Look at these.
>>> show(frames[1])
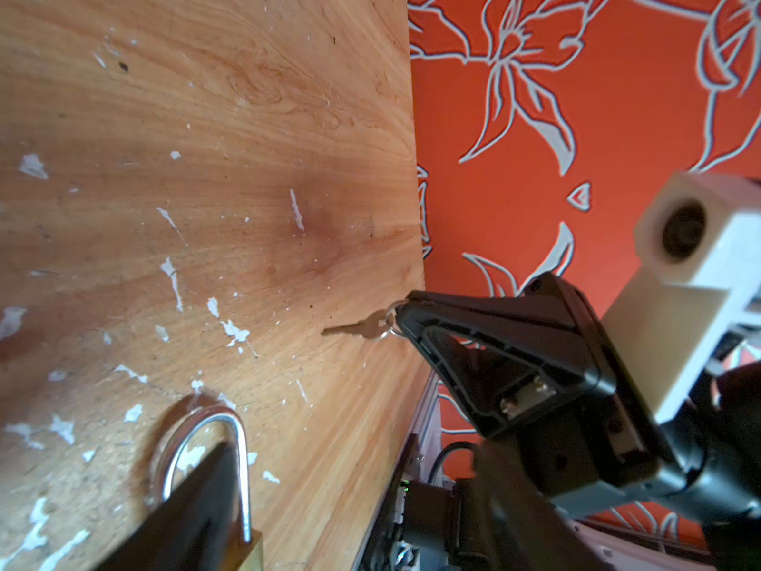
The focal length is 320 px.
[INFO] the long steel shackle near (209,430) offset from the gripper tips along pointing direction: 5 centimeters
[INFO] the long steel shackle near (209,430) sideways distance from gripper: Left by 7 centimeters
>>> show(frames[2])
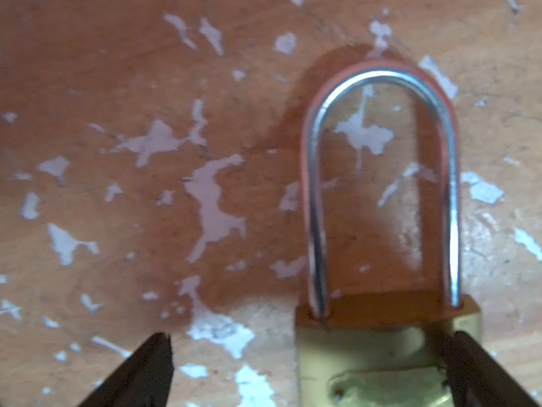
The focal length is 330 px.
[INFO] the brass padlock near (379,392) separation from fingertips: 3 centimeters
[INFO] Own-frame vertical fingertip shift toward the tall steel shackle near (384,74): Up
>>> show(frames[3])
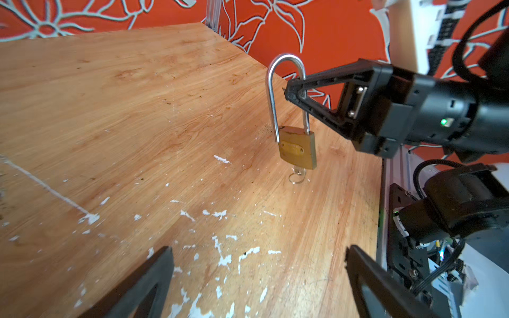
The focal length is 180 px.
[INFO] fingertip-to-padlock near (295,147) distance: 14 centimeters
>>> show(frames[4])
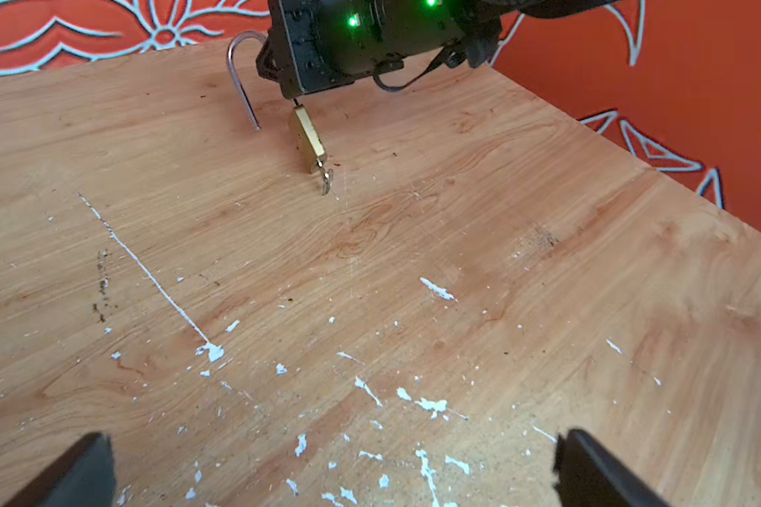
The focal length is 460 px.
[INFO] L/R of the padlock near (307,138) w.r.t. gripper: Left
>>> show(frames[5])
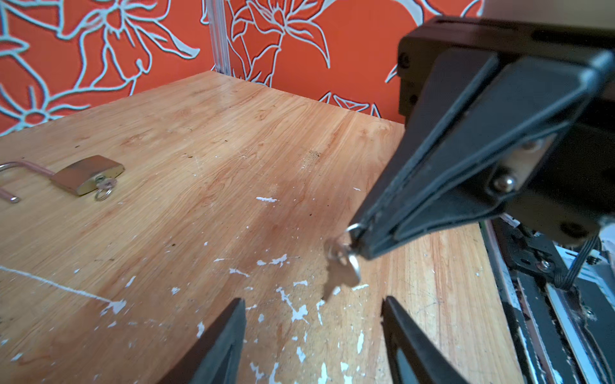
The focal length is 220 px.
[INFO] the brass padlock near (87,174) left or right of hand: Left
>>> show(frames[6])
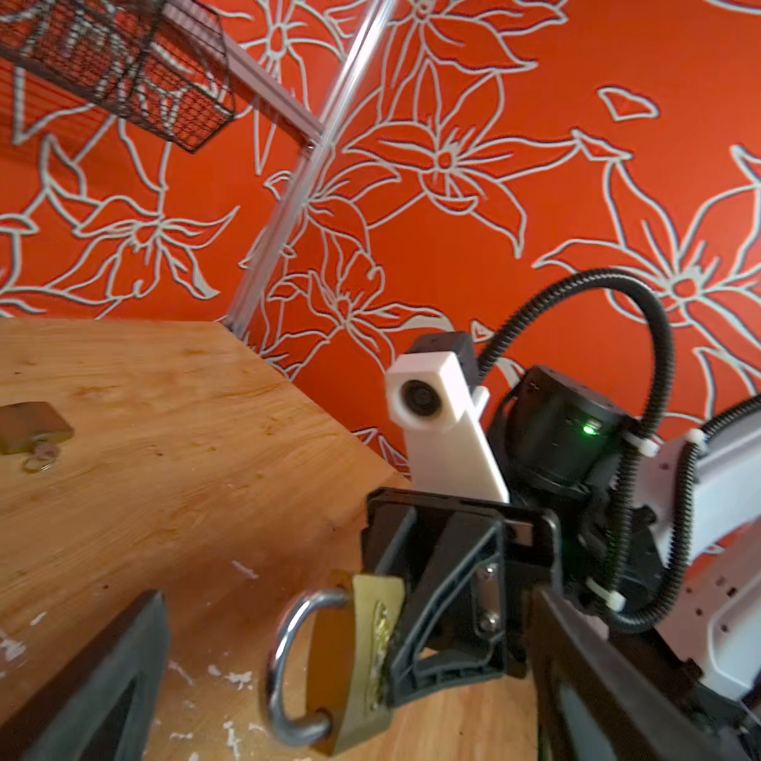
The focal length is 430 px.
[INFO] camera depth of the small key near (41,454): 37 centimeters
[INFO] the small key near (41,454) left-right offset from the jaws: Left by 26 centimeters
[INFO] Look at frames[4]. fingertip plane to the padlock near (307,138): 34 centimeters
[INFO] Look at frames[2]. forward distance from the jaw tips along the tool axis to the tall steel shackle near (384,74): 3 centimeters
